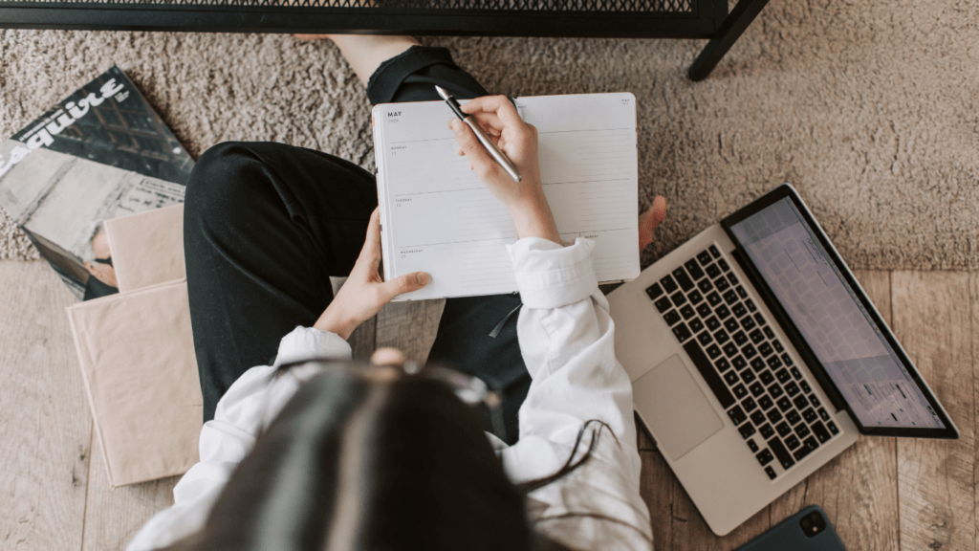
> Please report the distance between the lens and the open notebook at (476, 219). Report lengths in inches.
23.0 inches
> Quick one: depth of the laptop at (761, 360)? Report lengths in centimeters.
70.9 centimeters
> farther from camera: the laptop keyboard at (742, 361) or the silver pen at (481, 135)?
The laptop keyboard
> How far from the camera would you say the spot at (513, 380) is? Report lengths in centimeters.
62.7 centimeters
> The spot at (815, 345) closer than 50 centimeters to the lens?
No
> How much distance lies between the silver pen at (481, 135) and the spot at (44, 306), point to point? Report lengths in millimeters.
647 millimeters
